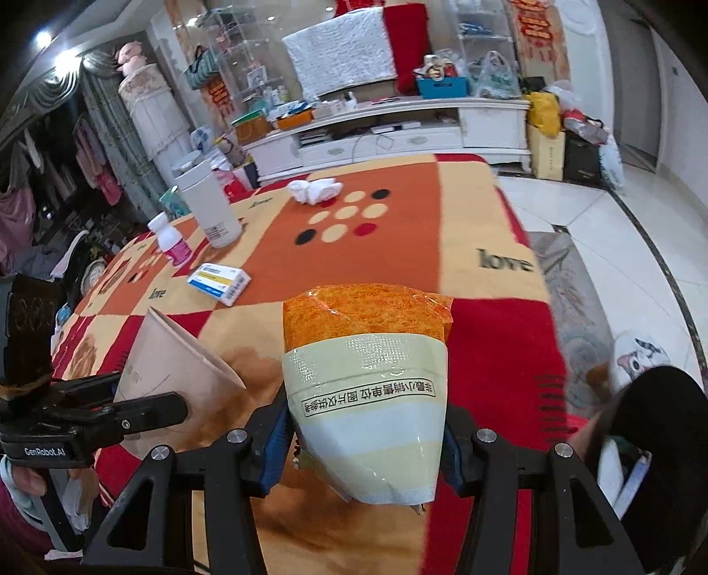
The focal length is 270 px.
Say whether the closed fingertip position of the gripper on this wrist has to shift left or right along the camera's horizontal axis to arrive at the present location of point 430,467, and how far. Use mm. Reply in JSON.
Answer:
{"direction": "right", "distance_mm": 23}

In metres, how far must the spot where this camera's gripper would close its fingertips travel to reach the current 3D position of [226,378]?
0.078

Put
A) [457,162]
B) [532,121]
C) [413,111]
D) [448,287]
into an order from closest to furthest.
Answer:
[448,287] → [457,162] → [532,121] → [413,111]

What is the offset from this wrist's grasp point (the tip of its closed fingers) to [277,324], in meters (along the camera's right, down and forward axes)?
(-0.076, -0.027, 0.127)

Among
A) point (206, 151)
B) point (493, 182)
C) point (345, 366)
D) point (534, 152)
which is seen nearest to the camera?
point (345, 366)

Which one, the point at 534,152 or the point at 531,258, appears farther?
the point at 534,152

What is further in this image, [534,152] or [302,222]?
[534,152]

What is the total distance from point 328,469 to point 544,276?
100.7 cm

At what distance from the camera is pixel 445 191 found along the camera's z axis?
34.4cm

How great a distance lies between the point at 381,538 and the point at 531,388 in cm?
13.7

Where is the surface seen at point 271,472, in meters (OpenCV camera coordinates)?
(-0.026, 0.049, 0.072)

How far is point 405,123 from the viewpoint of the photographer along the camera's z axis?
141.3 centimetres

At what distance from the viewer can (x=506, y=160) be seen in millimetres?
1295

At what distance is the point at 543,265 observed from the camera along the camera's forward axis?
0.830m

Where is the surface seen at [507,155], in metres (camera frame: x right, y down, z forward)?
(0.917, -0.968, 1.262)

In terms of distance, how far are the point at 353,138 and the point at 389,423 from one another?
1.809m

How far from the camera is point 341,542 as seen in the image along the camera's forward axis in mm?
123

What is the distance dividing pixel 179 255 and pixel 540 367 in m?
0.545

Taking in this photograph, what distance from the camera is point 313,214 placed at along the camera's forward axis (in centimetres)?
39.2

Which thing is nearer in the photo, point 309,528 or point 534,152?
point 309,528

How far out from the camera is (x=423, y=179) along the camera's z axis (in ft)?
1.259

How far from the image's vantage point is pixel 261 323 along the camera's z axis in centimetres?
26.3

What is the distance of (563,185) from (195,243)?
1.823 m

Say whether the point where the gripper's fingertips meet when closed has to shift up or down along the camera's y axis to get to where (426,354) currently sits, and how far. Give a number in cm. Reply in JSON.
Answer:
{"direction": "up", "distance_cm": 2.2}

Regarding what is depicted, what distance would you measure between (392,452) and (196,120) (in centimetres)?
300.3

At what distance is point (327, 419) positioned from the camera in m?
0.084

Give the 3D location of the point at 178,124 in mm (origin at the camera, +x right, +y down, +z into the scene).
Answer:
(-1657, -1776, 1674)
